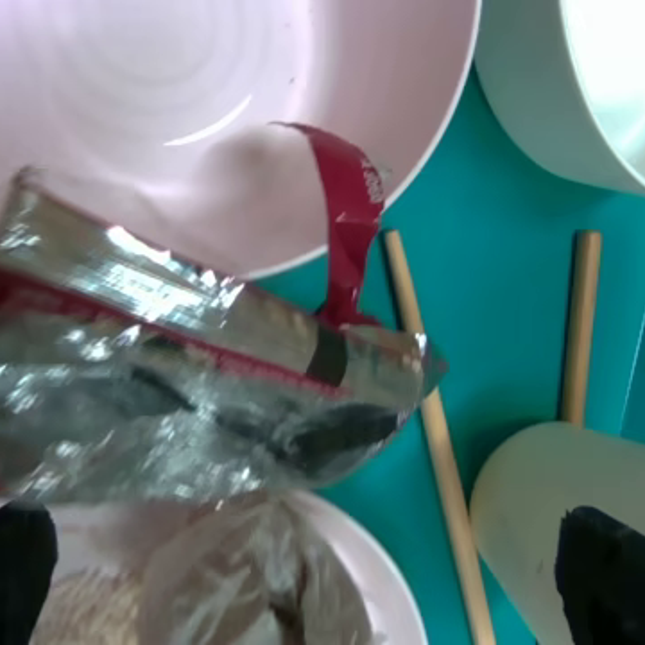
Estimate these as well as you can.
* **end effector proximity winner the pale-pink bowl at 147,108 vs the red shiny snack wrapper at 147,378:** The red shiny snack wrapper.
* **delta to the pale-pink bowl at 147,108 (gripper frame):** Left by 36 mm, up by 58 mm and forward by 72 mm.
